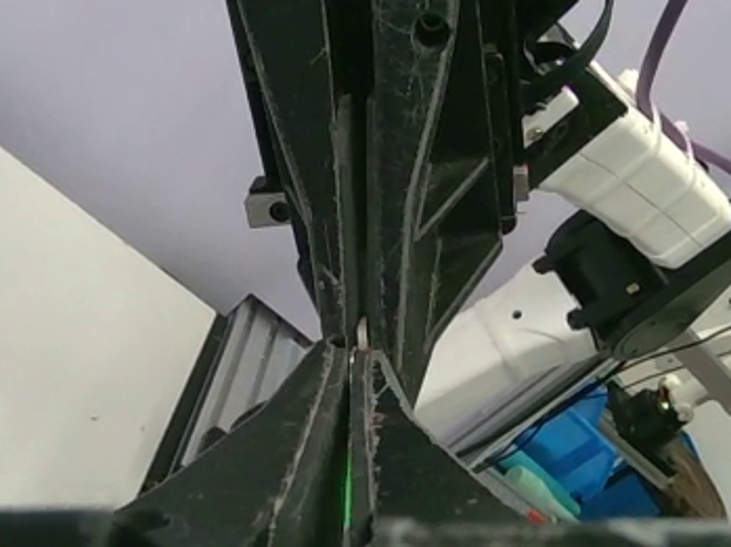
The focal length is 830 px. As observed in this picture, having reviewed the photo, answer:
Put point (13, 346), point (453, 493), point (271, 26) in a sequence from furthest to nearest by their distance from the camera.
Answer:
point (13, 346), point (271, 26), point (453, 493)

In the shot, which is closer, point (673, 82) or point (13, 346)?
point (13, 346)

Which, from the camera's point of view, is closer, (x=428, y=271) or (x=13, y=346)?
(x=428, y=271)

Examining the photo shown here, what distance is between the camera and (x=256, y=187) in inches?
9.46

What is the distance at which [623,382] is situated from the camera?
1.571 m

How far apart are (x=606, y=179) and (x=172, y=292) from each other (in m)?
0.508

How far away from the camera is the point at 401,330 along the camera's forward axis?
0.525 ft

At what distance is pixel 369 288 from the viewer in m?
0.164

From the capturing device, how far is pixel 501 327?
0.548 meters

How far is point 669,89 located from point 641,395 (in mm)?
939

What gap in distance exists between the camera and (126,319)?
2.422 feet

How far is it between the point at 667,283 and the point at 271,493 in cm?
47.3

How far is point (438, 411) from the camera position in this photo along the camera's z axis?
561 mm

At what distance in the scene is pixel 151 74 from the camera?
2.538 feet

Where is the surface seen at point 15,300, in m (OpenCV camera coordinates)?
(-0.279, 0.022, 0.659)

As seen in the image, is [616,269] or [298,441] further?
[616,269]

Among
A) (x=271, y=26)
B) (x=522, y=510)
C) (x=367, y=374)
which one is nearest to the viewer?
(x=367, y=374)

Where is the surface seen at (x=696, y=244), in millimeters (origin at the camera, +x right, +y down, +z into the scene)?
(200, -18, 494)

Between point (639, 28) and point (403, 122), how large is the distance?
612mm

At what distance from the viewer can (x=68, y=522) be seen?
0.114ft

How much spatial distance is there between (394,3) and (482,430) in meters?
0.785

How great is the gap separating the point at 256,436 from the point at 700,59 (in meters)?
0.724

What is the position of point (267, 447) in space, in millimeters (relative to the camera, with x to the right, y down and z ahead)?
(-11, 20, 96)
